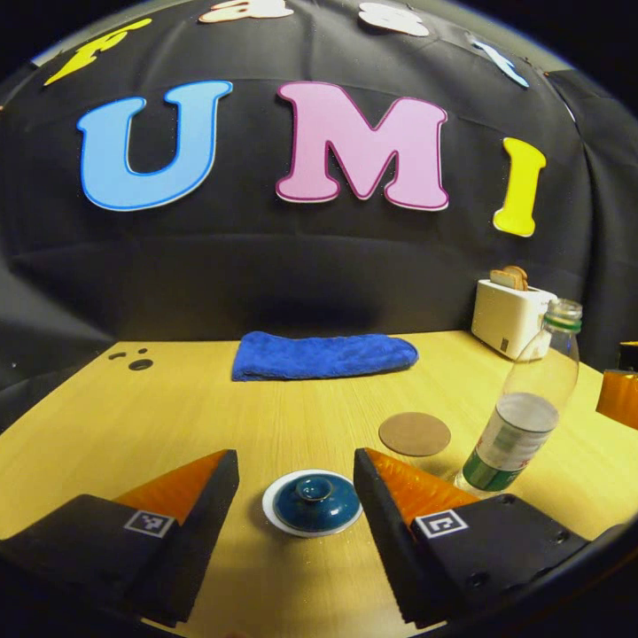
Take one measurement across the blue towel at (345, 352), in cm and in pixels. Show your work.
Real span ≈ 34.5 cm
Edge pixels: (236, 356), (417, 351)
Apparent span = √((417 - 236)² + (356 - 351)²) = 181 px
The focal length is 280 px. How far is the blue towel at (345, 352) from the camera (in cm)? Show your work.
Distance from the camera = focal length · real span / apparent span = 280 · 34.5 / 181 = 53.4 cm
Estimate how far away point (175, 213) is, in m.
0.480
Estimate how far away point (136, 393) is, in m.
0.429
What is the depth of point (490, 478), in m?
0.156
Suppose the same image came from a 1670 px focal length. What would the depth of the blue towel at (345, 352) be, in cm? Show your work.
Distance from the camera = focal length · real span / apparent span = 1670 · 34.5 / 181 = 318.3 cm
